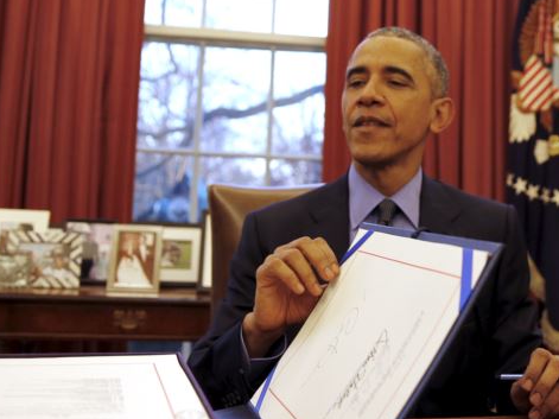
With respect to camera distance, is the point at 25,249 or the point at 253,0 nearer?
the point at 25,249

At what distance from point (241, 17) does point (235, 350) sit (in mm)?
2588

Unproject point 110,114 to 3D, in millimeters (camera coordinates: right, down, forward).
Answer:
(-700, -401, 3005)

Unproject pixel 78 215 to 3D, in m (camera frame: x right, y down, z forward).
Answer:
(-0.81, 0.02, 2.93)

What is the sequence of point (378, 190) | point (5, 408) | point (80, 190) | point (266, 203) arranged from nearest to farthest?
point (5, 408), point (378, 190), point (266, 203), point (80, 190)

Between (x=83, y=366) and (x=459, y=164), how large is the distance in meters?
2.57

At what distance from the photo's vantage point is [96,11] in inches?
117

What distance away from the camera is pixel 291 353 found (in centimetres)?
75

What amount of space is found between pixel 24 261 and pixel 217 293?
0.92 meters

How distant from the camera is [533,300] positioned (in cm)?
142

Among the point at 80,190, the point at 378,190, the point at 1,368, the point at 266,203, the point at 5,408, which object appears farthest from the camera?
the point at 80,190

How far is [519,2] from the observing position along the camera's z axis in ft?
9.64

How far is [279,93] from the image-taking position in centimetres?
333

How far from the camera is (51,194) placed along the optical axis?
294cm

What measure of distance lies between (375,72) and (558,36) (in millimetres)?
1585

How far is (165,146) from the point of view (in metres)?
3.26

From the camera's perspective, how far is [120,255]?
2582 mm

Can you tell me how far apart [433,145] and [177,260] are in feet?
3.94

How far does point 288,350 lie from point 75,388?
0.24 meters

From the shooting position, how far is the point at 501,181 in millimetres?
2982

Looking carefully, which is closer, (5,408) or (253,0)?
(5,408)

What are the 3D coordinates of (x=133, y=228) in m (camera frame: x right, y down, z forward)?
(-0.53, 0.07, 2.63)

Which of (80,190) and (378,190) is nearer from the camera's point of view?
(378,190)
